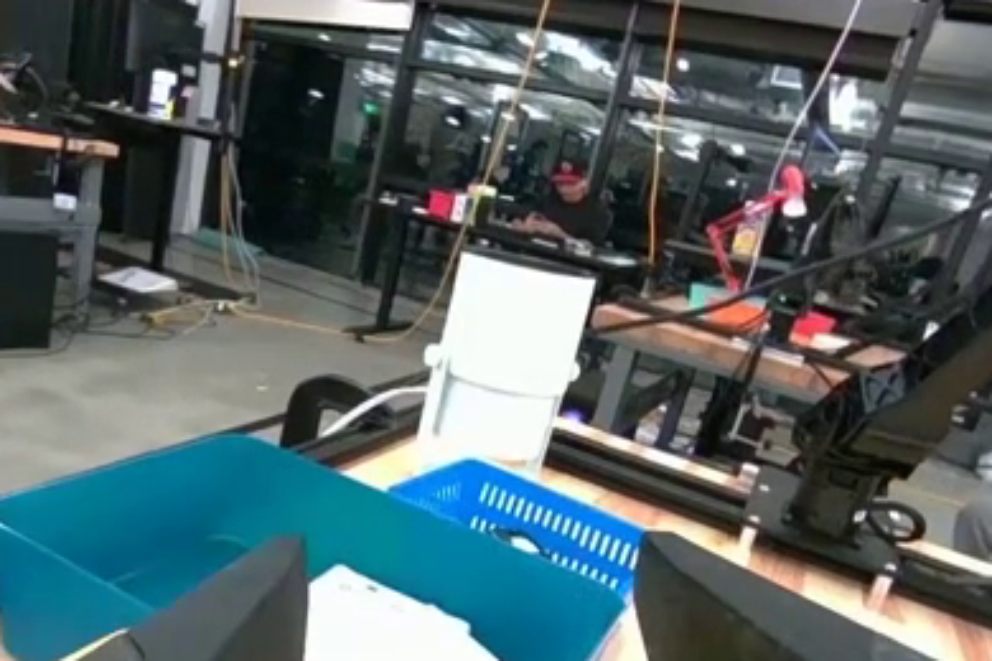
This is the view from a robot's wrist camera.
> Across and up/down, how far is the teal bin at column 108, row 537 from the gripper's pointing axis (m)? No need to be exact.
Shift 0.17 m to the left and 0.14 m down.
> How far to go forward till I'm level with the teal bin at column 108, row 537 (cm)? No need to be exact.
That'd be 29 cm.
